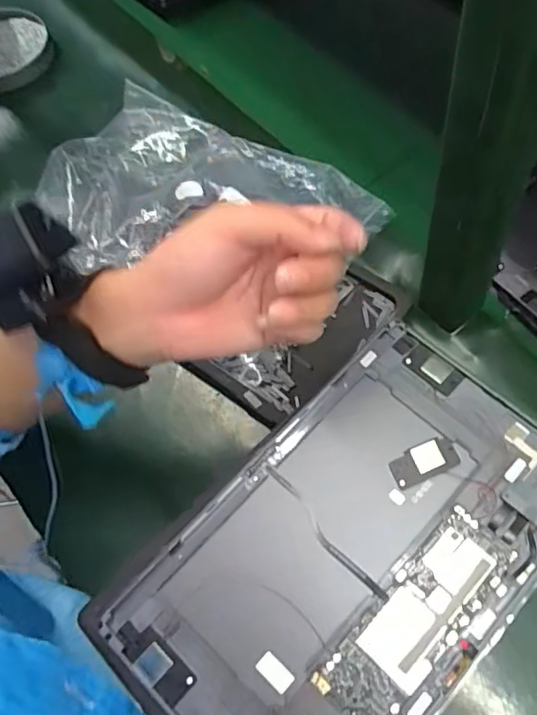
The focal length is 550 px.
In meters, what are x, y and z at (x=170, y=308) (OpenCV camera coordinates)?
(-0.043, -0.020, 0.292)

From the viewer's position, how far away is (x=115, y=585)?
315mm

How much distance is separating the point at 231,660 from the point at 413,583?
4.21 inches

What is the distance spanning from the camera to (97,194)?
57.7cm

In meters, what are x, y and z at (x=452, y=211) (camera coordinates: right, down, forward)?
(0.119, -0.087, 0.335)

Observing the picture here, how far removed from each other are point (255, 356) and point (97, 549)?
0.200 meters

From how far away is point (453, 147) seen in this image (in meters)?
0.308

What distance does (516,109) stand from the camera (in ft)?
0.899

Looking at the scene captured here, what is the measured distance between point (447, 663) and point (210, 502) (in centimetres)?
15.9

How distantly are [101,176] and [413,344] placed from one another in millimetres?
372

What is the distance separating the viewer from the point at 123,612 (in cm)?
30.8

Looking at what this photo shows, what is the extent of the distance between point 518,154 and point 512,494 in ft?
0.627

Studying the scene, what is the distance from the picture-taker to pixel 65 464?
0.476 metres

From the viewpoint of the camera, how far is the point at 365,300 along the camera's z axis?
0.468 meters

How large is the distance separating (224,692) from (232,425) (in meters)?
0.220

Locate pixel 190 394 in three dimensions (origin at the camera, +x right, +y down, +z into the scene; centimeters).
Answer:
(-5.7, 3.7, 47.2)

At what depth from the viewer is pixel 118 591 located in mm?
313

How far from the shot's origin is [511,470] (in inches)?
11.63
